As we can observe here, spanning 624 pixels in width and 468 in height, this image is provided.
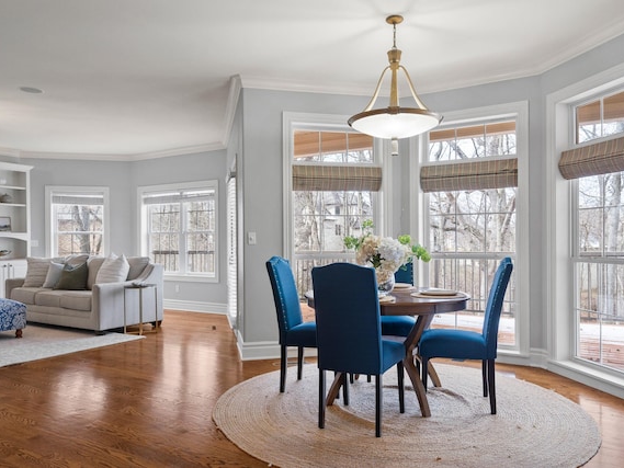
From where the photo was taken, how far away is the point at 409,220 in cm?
489

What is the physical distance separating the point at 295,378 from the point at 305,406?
658mm

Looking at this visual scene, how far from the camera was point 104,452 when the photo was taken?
8.53ft

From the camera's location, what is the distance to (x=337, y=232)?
16.5 ft

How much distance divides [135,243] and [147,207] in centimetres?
64

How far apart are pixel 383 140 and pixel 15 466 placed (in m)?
3.86

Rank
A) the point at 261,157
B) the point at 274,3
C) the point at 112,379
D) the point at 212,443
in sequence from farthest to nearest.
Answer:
the point at 261,157 → the point at 112,379 → the point at 274,3 → the point at 212,443

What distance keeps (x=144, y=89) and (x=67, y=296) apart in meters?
2.75

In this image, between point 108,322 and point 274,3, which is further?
point 108,322

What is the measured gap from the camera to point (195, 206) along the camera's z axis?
793 centimetres

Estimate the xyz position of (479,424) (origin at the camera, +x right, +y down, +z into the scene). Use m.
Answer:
(0.97, 1.10, 2.88)

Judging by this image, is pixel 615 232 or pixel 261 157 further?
pixel 261 157

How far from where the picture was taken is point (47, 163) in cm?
837

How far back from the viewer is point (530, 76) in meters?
4.36

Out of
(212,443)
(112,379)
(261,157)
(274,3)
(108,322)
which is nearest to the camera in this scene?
(212,443)

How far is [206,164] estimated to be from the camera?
307 inches

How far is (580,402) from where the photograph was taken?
3.30m

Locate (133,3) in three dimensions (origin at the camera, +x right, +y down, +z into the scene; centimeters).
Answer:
(-112, -144, 317)

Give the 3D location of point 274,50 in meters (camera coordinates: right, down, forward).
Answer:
(-0.29, -1.45, 3.98)

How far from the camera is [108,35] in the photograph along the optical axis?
367 centimetres

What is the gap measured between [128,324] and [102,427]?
10.9 feet

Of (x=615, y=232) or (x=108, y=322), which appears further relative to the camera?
(x=108, y=322)

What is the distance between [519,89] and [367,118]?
6.35ft
